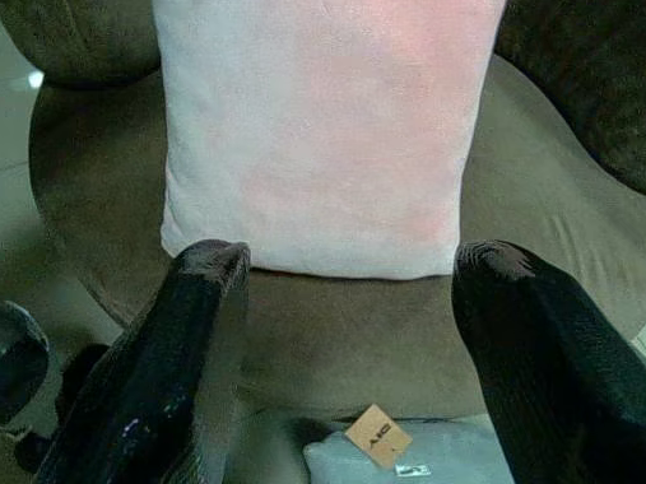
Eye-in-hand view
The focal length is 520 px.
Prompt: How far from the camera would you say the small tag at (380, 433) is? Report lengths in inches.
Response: 17.6 inches.

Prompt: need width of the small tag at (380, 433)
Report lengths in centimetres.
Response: Roughly 4.4 centimetres.

